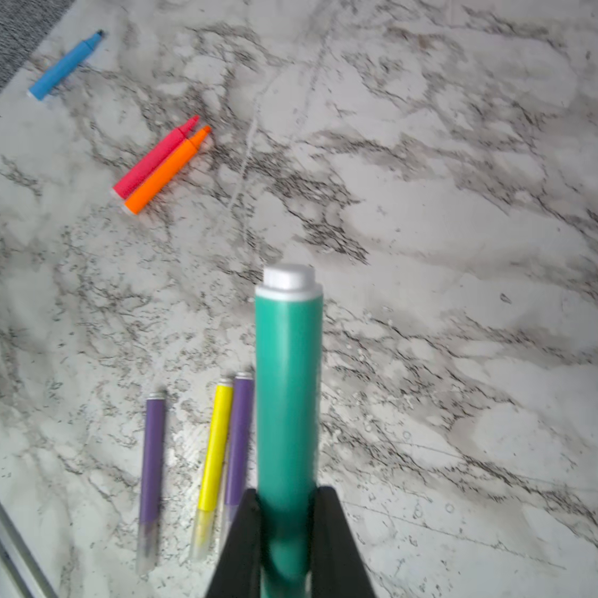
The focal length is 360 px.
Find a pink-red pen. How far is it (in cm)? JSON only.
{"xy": [145, 167], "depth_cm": 38.4}
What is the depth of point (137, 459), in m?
0.323
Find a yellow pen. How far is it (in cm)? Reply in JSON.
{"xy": [223, 390], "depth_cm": 30.5}
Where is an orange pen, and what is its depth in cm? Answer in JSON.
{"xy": [184, 151], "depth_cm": 37.7}
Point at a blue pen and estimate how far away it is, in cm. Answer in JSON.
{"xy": [64, 67], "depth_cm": 45.8}
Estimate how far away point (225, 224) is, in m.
0.358
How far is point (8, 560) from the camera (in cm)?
33.2
